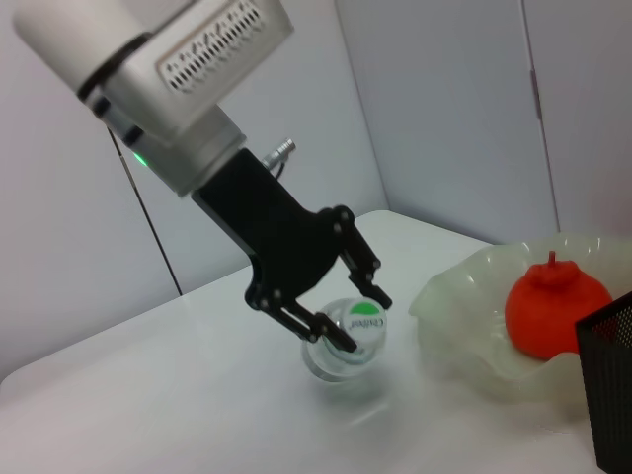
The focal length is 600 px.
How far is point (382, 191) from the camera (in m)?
0.977
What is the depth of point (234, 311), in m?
0.766
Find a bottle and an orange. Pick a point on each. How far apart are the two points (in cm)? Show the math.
Bottle: at (345, 356), depth ≈ 44.4 cm
Orange: at (553, 305), depth ≈ 48.6 cm
Difference across the image ≈ 17.3 cm
Depth difference = 48.6 − 44.4 = 4.2 cm
Distance = √(difference across the image² + depth difference²) = √(17.3² + 4.2²) = 17.8 cm
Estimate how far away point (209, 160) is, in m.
0.350
